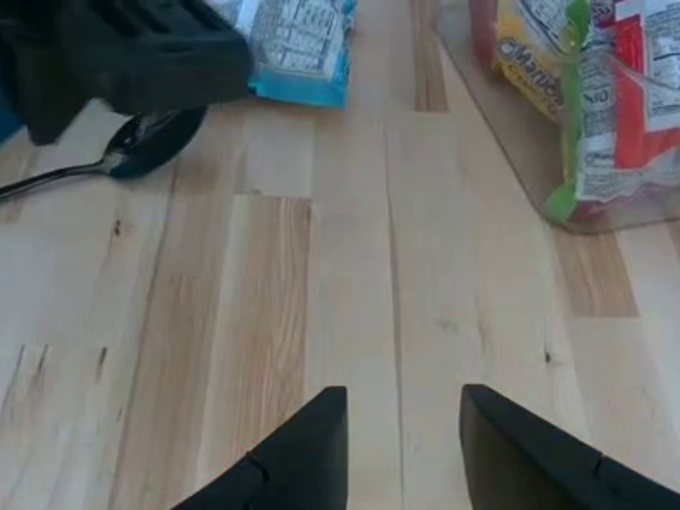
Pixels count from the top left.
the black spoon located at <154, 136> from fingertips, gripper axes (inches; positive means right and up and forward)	-4.9, 1.7, 8.7
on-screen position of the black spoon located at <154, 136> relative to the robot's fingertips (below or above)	above
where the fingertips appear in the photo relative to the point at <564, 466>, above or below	above
